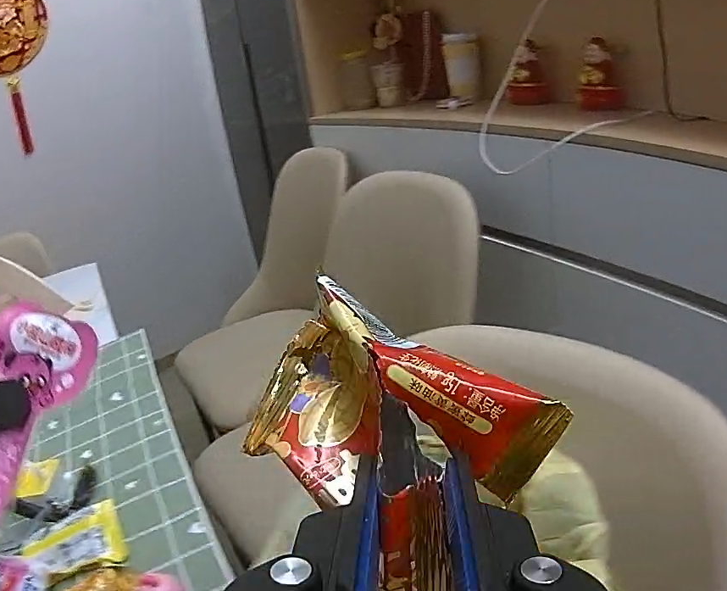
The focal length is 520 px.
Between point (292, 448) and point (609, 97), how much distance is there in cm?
96.0

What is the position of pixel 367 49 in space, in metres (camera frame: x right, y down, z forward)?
(-0.001, -0.703, 1.386)

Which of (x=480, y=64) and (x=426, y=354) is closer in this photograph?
(x=426, y=354)

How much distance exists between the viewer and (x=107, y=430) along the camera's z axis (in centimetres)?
56.2

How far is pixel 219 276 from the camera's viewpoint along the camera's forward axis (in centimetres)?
233.1

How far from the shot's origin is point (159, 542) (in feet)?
1.304

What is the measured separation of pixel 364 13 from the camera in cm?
135.6

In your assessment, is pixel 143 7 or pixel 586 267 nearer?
pixel 586 267

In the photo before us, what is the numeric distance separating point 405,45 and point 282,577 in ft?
4.784

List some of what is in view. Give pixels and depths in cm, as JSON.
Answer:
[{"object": "pink wrapper", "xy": [40, 356], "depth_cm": 18.3}, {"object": "yellow bag", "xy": [570, 517], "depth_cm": 30.0}]

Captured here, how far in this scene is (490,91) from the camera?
3.869ft

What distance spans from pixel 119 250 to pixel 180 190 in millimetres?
360

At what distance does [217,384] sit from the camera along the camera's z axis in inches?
49.26

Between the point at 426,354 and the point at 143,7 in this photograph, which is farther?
the point at 143,7

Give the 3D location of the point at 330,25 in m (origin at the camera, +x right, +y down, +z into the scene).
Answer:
(-0.106, -0.750, 1.323)

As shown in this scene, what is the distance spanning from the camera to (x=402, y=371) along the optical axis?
0.401 ft

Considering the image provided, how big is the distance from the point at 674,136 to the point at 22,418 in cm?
77.5

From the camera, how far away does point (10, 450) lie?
0.165 m
